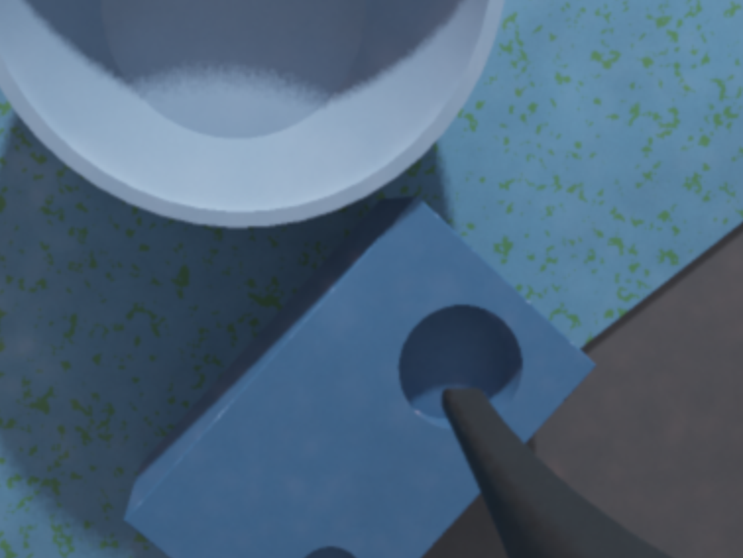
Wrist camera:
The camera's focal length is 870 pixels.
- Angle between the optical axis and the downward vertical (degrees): 11
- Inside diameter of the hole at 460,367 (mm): 35
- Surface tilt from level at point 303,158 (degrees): 59
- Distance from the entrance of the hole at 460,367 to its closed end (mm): 13
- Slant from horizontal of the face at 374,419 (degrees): 0
